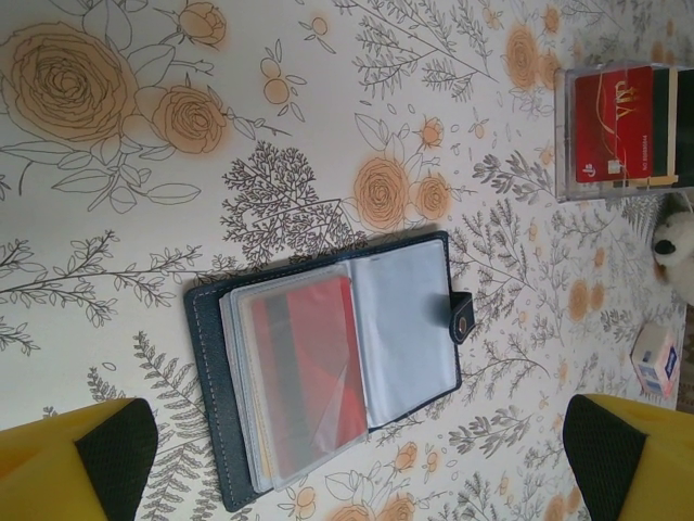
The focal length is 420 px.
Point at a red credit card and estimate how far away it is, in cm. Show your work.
Location: (615, 98)
Edges: (614, 71), (614, 180)
Apparent size = 180 - 71 = 109 px
Actual size ≈ 8.6 cm
Distance from the camera = focal length · actual size / apparent size = 420 · 8.6 / 109 = 33.1 cm
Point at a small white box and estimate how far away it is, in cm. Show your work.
Location: (654, 355)
Edges: (646, 390), (666, 329)
Apparent size = √((666 - 646)² + (390 - 329)²) = 64 px
Actual size ≈ 7.8 cm
Distance from the camera = focal length · actual size / apparent size = 420 · 7.8 / 64 = 51.2 cm
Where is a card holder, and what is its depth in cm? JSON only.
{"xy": [451, 309], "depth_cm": 25.8}
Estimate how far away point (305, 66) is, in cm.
20.0
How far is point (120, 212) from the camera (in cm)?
15.7
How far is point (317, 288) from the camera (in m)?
0.200
